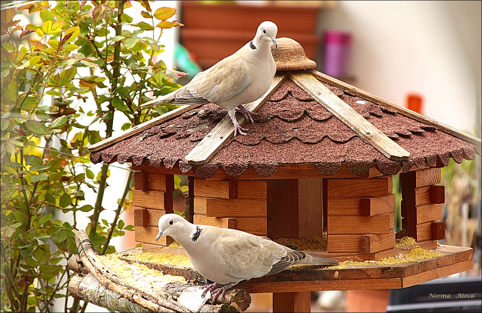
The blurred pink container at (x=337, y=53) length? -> 0.14 meters
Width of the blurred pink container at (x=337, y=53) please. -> 0.07 meters
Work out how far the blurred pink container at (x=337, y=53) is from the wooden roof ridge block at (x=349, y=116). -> 1.08 meters
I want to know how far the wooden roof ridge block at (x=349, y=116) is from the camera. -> 1.27 meters
